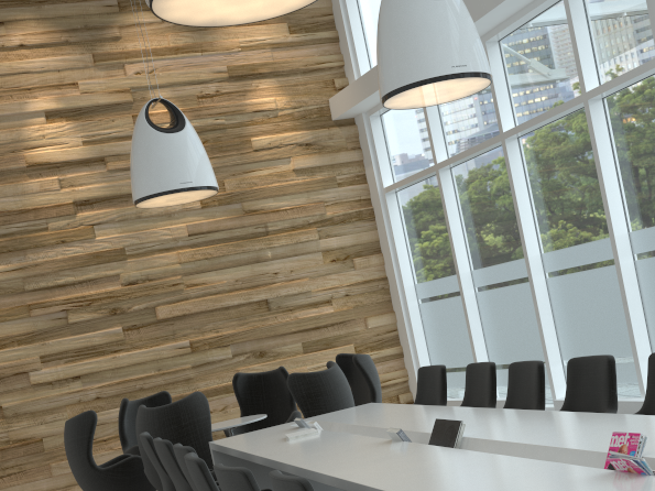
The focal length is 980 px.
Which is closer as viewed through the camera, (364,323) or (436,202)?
(436,202)

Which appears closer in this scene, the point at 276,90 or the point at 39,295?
the point at 39,295

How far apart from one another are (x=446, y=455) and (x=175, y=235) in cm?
872

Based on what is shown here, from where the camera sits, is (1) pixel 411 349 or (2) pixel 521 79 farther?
(1) pixel 411 349

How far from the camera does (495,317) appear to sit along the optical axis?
1188 cm

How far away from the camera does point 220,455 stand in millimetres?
8209

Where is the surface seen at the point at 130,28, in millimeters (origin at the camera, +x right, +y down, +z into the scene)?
(-2560, -2826, 13406)

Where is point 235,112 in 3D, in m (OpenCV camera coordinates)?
(-1.23, -1.78, 13.59)

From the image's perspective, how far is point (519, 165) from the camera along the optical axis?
1088cm

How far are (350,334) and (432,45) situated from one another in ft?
22.9

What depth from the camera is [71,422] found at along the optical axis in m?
9.61

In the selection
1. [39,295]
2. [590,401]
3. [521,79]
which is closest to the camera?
[590,401]

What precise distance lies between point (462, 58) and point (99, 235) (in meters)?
7.02

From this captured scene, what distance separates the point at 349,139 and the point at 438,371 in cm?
626

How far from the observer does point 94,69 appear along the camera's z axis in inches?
520

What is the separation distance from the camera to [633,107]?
355 inches

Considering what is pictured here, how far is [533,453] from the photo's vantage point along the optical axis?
4.67 metres

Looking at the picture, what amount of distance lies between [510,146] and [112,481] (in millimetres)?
5496

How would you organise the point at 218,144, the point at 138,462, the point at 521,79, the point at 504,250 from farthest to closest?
1. the point at 218,144
2. the point at 504,250
3. the point at 521,79
4. the point at 138,462

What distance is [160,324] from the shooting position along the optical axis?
1300cm

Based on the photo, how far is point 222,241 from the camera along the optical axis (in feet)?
43.8

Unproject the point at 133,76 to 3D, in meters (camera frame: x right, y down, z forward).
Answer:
(-2.51, -2.19, 13.31)

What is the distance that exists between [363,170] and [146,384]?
424 cm
